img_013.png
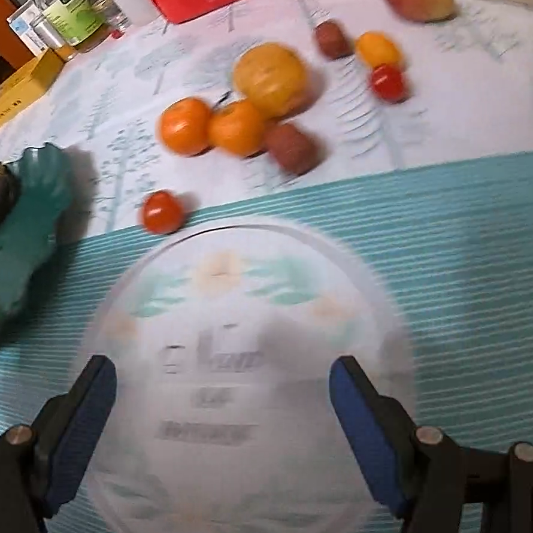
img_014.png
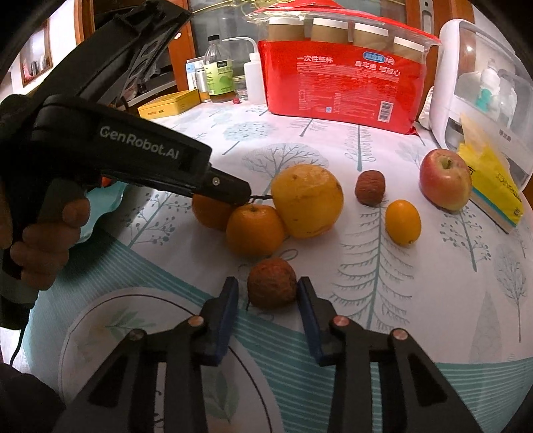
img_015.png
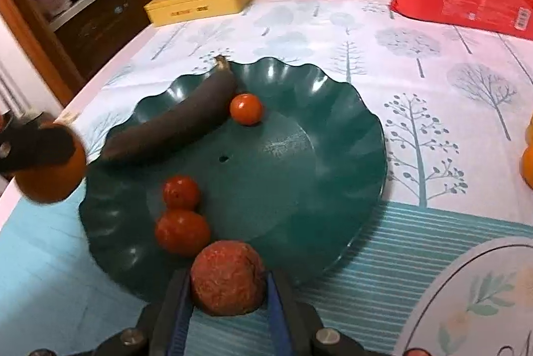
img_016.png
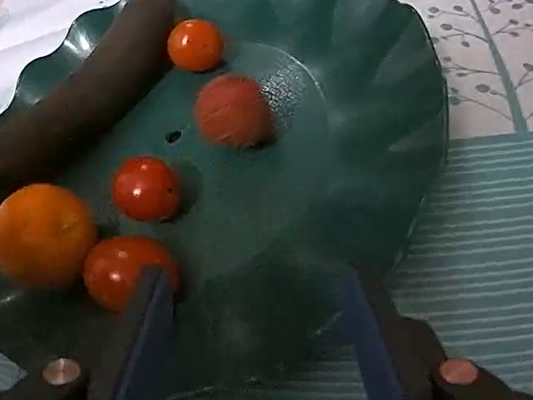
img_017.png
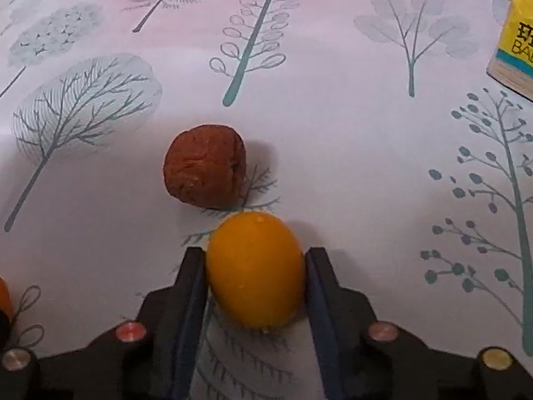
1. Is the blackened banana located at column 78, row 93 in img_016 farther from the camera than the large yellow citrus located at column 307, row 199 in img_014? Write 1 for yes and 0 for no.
1
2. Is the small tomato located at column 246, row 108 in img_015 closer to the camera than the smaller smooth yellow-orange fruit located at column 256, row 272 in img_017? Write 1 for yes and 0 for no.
0
